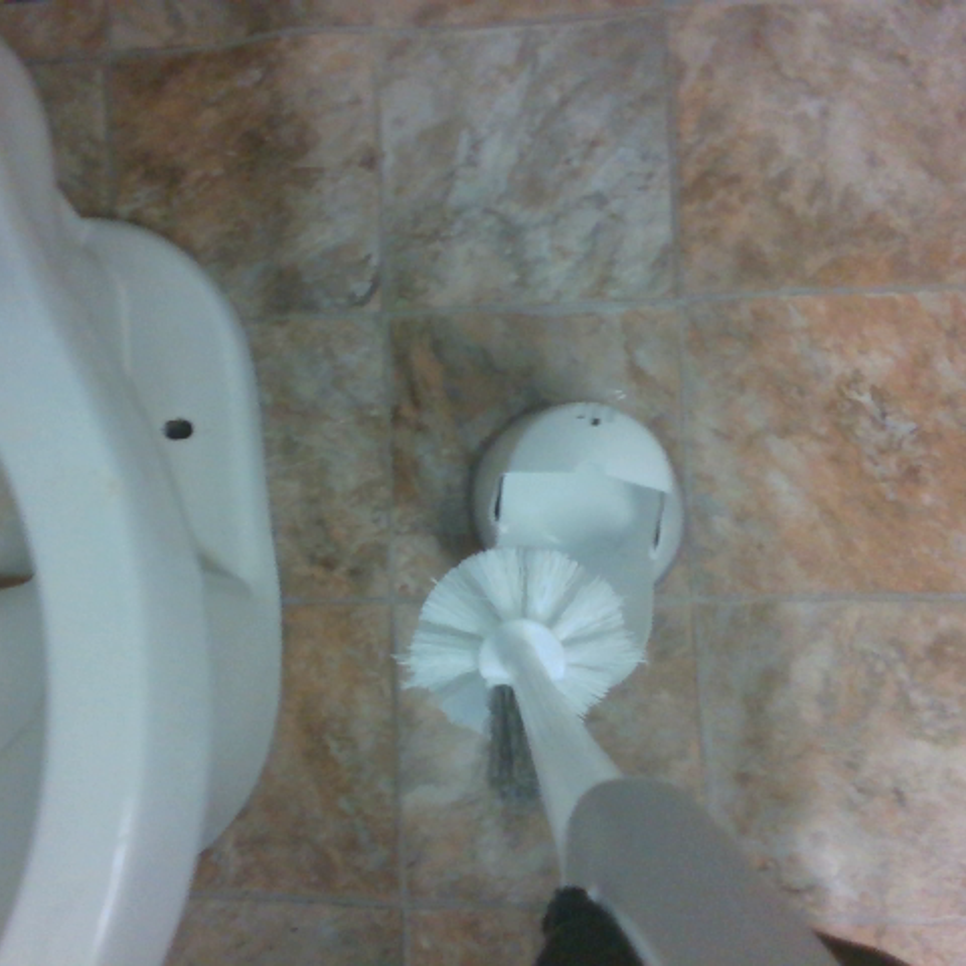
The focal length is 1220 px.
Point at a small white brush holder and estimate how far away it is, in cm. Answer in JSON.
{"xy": [574, 481], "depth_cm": 69.7}
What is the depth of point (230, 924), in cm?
83.3
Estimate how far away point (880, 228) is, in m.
0.812
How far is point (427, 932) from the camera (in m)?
0.811
